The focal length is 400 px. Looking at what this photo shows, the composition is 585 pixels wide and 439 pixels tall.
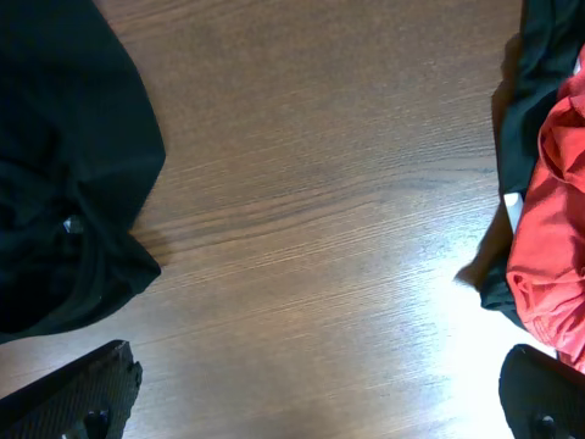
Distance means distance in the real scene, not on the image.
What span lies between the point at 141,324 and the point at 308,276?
0.156 metres

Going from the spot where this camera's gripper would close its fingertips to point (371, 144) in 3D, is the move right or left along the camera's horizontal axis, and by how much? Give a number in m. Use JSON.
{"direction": "right", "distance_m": 0.058}

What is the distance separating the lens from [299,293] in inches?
13.94

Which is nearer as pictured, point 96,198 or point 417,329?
point 96,198

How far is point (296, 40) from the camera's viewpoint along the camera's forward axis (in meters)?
0.298

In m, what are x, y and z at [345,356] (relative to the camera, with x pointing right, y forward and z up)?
(0.051, 0.372, -0.130)

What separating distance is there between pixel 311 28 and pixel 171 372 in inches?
12.74

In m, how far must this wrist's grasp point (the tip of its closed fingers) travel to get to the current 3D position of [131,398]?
0.046

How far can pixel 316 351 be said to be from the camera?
0.371m

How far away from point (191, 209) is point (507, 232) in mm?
275

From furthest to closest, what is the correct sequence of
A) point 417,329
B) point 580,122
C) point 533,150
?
point 417,329 → point 533,150 → point 580,122

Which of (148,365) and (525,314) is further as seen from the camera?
(148,365)

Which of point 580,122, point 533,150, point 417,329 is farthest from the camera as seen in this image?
point 417,329

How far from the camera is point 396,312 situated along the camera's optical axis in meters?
0.360

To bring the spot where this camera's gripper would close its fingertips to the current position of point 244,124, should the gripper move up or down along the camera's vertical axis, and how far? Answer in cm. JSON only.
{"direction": "up", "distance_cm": 10.9}

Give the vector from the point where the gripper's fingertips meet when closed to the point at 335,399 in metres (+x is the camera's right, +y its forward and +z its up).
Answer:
(0.037, 0.291, -0.142)

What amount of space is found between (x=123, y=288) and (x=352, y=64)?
25.7cm

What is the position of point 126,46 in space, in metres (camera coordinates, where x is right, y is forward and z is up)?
(-0.123, 0.300, 0.128)

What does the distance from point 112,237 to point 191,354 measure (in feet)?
0.426

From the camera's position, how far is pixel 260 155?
32.2cm

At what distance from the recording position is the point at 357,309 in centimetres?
35.8

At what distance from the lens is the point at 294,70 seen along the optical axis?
0.996 ft

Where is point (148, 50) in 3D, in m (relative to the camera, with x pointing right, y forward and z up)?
(-0.107, 0.300, 0.126)

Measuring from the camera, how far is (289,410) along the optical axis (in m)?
0.389

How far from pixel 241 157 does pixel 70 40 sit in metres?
0.147

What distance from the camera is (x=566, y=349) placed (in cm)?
35.1

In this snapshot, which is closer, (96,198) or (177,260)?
(96,198)
